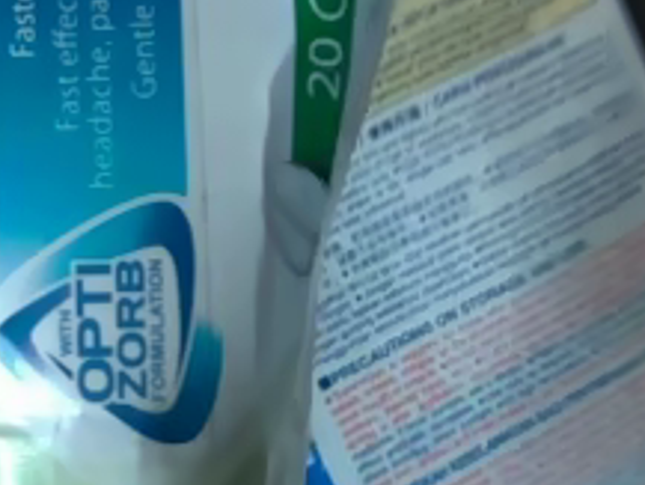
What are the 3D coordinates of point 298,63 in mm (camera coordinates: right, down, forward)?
(-2, -14, 79)

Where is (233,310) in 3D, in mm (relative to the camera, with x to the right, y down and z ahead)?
(-7, 5, 76)

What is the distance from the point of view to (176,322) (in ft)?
0.242

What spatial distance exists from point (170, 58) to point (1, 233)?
1.9cm

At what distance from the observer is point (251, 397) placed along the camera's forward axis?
7.7cm

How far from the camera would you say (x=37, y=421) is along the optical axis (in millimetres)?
71

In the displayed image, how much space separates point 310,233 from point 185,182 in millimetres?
11

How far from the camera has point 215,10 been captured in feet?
0.249

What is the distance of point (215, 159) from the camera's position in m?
0.075

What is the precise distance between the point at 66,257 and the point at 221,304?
13 mm

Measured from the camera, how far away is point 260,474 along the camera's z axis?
0.258 ft

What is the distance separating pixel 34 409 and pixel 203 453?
14 millimetres

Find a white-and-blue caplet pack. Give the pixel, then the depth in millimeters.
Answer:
[129,168], 73 millimeters

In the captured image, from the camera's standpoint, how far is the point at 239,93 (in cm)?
7.6

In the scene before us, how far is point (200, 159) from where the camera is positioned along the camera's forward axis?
0.075 metres
